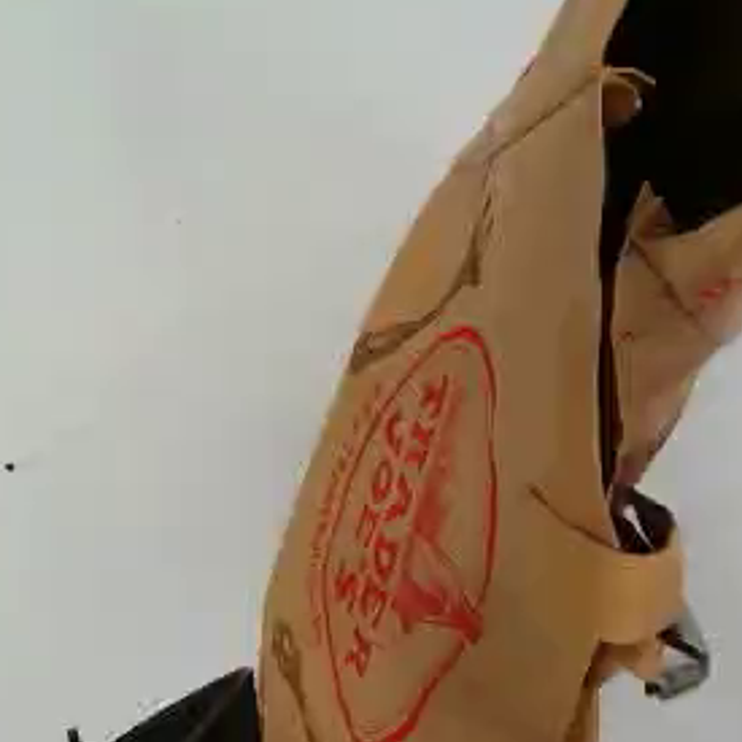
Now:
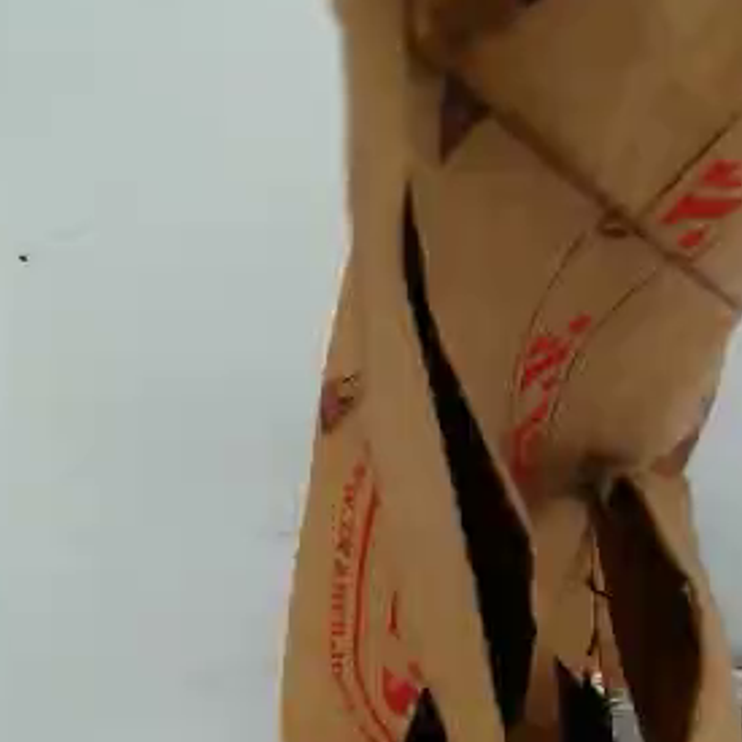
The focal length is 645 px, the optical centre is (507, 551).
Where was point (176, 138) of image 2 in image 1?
[188, 328]
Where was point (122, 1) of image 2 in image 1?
[117, 171]
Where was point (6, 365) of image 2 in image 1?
out of view
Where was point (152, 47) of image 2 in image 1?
[155, 224]
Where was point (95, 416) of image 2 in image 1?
[98, 633]
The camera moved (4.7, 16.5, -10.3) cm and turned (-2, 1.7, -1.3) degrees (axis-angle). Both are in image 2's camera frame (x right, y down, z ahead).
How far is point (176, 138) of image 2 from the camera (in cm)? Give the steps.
Match in image 1: (188, 328)
Lens distortion: small
With the camera's turn undone = (188, 328) rotated by (2, -1.7, 1.3) degrees = (165, 291)
Parallax in y = 291 - 138 = 153 px
Pixels from centre = 291 - 551 = -260 px
Depth = (focal length × move down - pixels from centre × move ahead) / parallax = (645 × 16.5 - (-260) × (-10.3)) / 153 = (10642.5 - 2678) / 153 = 7964.5 / 153 = 52.1 cm
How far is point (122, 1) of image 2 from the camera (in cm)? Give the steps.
Match in image 1: (117, 171)
Lens distortion: too large to triangulate
Depth ≈ 47.4 cm
